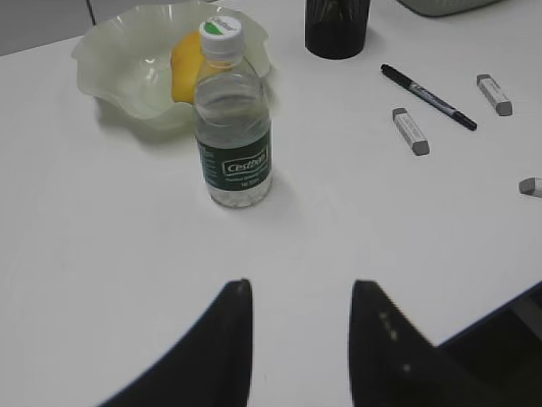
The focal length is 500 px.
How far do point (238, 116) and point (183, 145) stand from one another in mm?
147

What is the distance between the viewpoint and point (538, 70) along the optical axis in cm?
58.4

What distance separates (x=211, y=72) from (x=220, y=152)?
66 millimetres

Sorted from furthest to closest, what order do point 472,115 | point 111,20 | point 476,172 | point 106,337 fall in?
point 111,20
point 472,115
point 476,172
point 106,337

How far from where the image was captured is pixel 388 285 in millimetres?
399

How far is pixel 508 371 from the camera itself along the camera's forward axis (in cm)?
106.8

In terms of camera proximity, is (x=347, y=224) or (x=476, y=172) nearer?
(x=347, y=224)

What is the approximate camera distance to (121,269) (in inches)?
16.41

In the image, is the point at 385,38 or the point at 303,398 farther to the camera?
the point at 385,38

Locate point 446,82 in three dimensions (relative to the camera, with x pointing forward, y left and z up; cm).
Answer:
(57.4, -20.4, 14.1)

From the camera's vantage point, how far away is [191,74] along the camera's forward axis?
1.691ft

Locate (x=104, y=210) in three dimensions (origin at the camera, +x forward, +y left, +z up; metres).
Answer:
(0.459, 0.149, -0.006)

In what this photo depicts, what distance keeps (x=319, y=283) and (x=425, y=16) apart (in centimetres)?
45.5

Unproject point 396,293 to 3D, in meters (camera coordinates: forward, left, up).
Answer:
(0.394, -0.099, -0.070)

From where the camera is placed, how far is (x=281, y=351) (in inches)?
14.42

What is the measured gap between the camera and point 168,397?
7.4 centimetres

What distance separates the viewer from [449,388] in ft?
0.246

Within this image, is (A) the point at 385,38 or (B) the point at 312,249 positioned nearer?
(B) the point at 312,249

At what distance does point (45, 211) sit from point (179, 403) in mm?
433

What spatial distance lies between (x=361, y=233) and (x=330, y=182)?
66 millimetres

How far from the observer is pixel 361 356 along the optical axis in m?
0.103

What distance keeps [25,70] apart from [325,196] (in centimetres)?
40.4

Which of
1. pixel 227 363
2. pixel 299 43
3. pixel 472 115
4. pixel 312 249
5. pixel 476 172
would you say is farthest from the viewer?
pixel 299 43
